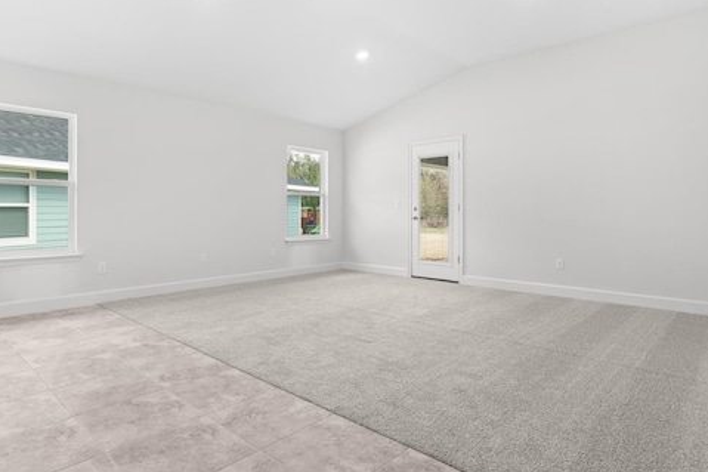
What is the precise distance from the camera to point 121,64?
175 inches

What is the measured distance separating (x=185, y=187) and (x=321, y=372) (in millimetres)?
3605

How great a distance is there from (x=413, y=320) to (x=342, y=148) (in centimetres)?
414

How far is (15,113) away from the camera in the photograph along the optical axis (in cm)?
427

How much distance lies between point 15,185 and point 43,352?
220 centimetres

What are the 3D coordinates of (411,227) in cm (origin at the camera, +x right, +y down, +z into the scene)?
(89, -15, 661)

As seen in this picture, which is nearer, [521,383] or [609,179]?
[521,383]

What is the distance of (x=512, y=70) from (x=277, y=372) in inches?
184

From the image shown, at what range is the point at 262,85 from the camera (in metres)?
5.44

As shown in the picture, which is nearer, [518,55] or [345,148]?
[518,55]

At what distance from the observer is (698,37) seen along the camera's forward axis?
162 inches

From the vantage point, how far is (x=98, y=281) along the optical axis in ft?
15.8

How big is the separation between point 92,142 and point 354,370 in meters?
3.87

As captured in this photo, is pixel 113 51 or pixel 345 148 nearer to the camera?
pixel 113 51

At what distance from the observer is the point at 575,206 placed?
4.99 meters

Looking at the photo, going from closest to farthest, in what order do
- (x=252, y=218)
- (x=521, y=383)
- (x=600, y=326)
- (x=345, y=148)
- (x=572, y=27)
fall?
(x=521, y=383), (x=600, y=326), (x=572, y=27), (x=252, y=218), (x=345, y=148)

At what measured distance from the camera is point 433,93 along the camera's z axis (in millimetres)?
6212

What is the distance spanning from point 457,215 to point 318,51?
288 centimetres

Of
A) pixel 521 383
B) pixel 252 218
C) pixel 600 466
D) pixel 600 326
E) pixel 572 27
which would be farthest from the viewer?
pixel 252 218

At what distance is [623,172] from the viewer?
15.2 feet

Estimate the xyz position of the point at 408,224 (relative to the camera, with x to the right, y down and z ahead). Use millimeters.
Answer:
(845, -196, 6649)

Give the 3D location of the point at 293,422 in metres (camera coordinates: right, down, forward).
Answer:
(-0.29, 0.90, 2.16)

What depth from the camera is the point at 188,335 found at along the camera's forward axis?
11.8ft
